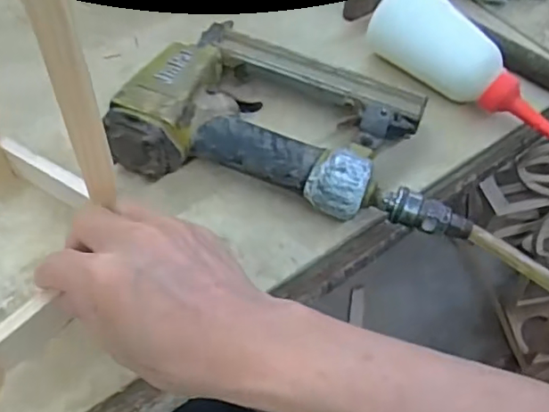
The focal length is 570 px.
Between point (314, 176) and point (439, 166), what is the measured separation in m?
0.112

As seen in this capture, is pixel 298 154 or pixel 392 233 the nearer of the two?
pixel 298 154

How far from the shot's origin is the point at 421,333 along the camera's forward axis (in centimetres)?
106.4

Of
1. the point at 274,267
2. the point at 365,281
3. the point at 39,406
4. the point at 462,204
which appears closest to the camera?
the point at 39,406

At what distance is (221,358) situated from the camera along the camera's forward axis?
0.239 meters

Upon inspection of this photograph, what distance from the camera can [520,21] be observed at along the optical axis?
0.524 meters

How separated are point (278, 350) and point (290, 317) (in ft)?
0.054

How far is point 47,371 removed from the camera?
30.7 cm

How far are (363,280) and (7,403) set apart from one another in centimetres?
85.7

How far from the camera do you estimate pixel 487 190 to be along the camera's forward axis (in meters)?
1.135

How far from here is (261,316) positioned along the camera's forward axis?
9.68 inches

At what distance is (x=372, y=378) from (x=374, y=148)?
0.189 m

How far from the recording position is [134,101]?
1.180 ft

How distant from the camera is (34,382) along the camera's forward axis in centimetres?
30.4

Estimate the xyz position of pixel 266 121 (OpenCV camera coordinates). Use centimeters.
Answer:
(-0.6, -6.3, 42.6)

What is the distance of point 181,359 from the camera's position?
0.240m

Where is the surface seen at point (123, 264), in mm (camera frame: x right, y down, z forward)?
(-65, 25, 245)

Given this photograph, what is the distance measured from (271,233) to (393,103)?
0.440 ft

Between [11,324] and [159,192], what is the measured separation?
13.0 centimetres

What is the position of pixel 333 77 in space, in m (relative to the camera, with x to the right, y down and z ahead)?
(0.044, -0.095, 0.420)

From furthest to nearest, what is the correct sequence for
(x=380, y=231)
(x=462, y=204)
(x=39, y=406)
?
(x=462, y=204) → (x=380, y=231) → (x=39, y=406)

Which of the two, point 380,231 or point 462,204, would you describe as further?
point 462,204

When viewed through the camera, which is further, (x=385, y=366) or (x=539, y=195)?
(x=539, y=195)
